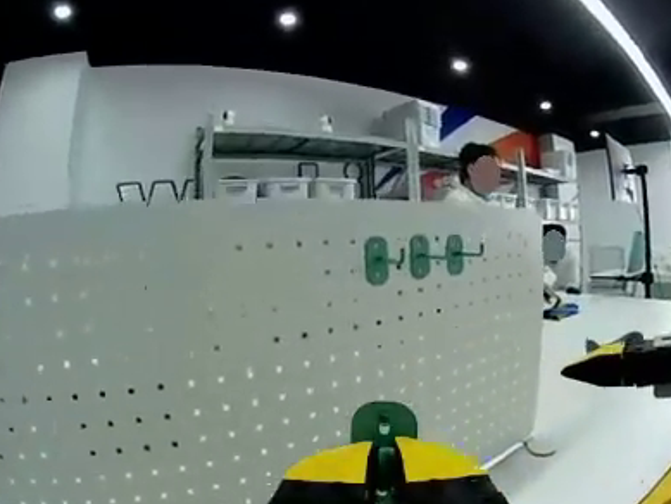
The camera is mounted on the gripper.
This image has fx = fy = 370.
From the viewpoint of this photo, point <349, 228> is 328 millimetres away.
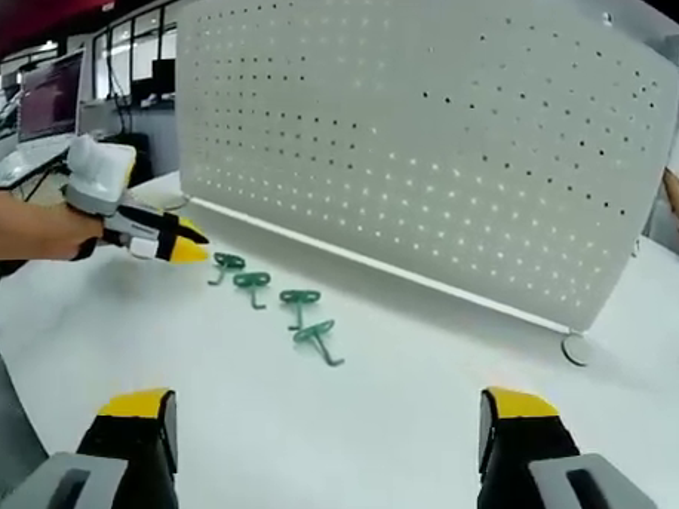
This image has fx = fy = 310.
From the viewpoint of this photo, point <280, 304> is 339 millimetres away.
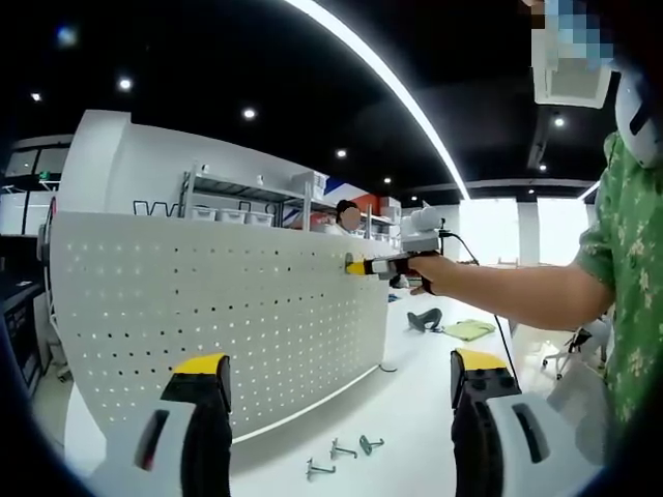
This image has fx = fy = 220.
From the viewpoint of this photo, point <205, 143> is 2193 millimetres away.
